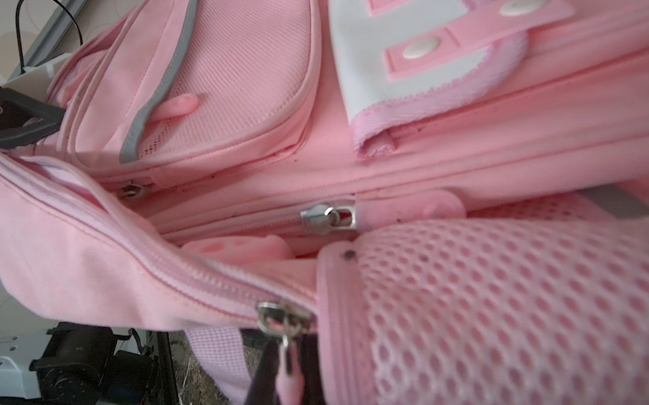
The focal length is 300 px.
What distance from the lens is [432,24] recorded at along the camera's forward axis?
116mm

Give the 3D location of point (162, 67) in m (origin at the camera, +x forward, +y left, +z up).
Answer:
(0.168, 0.099, 0.077)

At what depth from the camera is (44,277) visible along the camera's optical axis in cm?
11.8

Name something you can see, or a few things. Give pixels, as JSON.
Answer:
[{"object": "mesh side pocket", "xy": [513, 312]}]

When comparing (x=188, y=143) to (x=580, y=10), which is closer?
(x=580, y=10)

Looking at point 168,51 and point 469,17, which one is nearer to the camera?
point 469,17

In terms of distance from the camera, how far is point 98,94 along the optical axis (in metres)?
0.169

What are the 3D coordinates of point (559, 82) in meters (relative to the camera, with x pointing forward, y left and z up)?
(0.099, -0.072, 0.035)

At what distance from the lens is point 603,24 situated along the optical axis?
9.1cm

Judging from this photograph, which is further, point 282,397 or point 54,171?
point 54,171

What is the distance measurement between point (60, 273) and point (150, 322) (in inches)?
1.99

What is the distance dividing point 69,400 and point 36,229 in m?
0.378

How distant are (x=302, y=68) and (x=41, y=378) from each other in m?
0.462

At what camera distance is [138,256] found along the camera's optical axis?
0.093 meters

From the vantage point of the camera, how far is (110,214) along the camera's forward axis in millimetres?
100

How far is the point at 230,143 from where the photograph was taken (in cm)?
12.2

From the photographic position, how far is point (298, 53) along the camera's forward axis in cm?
13.8
